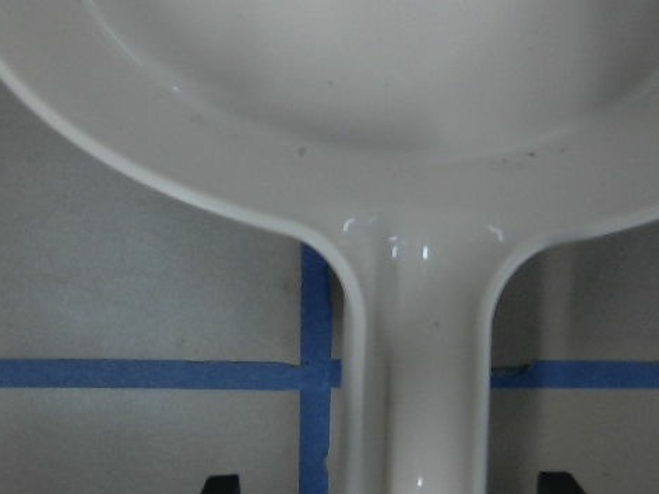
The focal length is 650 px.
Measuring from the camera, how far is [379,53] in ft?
0.61

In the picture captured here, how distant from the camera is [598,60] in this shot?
18.7 centimetres

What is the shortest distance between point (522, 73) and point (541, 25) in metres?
0.01

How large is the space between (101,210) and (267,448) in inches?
3.67

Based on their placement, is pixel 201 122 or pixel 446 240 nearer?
pixel 446 240

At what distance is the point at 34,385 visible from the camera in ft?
0.68

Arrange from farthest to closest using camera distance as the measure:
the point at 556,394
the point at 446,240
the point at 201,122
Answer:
the point at 556,394 → the point at 201,122 → the point at 446,240

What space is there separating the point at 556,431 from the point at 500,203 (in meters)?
0.09

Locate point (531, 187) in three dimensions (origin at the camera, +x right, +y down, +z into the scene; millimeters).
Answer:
(53, -15, 169)

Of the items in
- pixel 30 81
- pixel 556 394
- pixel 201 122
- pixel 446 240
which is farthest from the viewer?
pixel 556 394

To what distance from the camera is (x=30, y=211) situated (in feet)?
0.64

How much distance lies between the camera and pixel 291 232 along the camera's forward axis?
0.14m

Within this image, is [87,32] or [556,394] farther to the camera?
[556,394]

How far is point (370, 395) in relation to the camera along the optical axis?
14.9cm

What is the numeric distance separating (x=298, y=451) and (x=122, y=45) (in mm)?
137

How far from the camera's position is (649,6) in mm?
184

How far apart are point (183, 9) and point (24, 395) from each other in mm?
130

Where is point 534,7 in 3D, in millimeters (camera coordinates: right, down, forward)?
(57, -67, 182)

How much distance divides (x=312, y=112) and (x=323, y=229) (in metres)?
0.06

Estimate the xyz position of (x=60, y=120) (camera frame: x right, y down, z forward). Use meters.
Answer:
(-0.054, -0.025, 0.131)

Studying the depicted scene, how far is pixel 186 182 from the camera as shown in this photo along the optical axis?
14.0 cm

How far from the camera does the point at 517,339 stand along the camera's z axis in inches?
8.12
